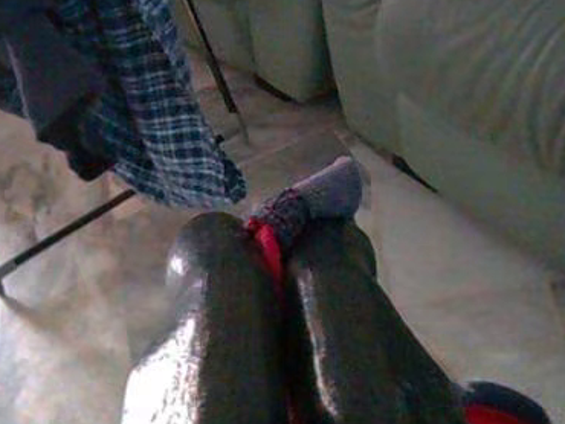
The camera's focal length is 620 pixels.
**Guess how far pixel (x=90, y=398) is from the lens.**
0.811m

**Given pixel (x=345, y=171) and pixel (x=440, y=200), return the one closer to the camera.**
pixel (x=345, y=171)

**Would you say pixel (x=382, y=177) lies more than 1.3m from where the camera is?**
no

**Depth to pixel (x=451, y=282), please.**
0.907m

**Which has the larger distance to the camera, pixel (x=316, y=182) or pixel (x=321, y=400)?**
pixel (x=316, y=182)

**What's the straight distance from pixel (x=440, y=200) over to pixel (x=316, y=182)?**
0.944m

